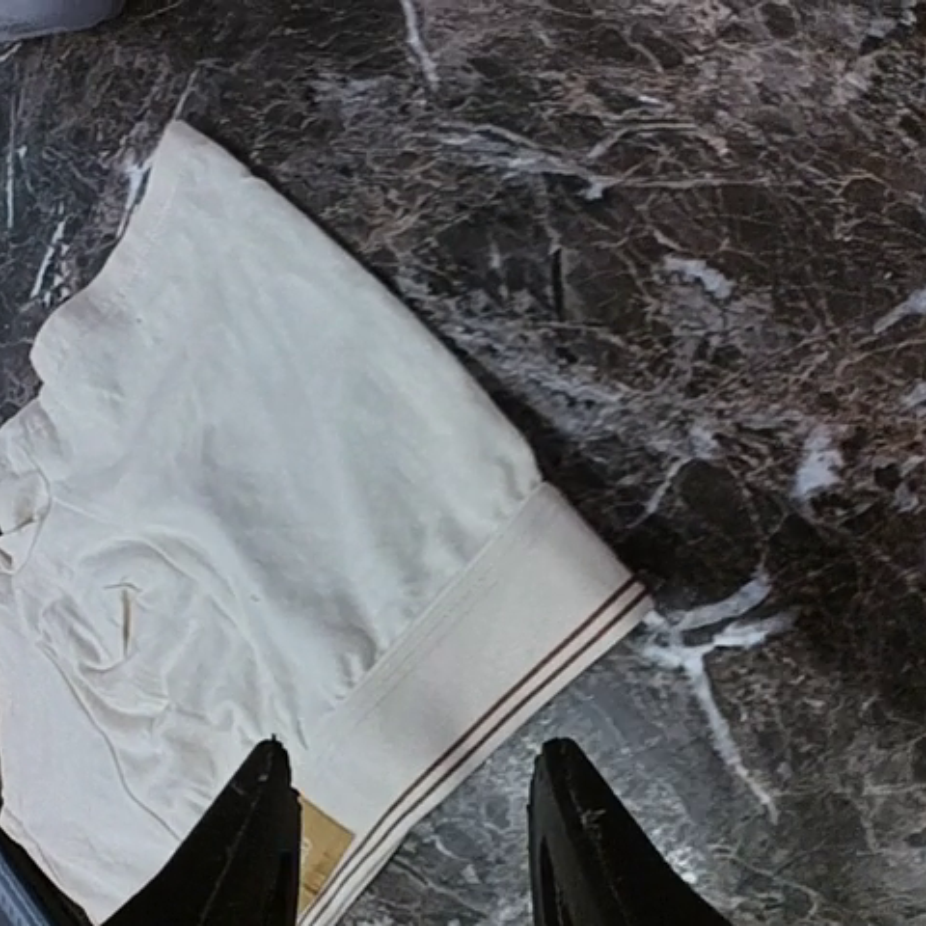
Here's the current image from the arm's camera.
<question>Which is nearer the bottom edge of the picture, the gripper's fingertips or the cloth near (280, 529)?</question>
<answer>the gripper's fingertips</answer>
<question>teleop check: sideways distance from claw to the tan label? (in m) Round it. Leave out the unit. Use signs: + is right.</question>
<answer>-0.03</answer>
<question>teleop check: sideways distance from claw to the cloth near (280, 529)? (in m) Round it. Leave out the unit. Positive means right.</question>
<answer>-0.04</answer>
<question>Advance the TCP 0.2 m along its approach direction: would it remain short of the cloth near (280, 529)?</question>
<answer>no</answer>
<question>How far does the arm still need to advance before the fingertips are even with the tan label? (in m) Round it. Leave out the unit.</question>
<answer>0.04</answer>
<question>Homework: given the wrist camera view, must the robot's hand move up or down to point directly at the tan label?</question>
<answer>down</answer>
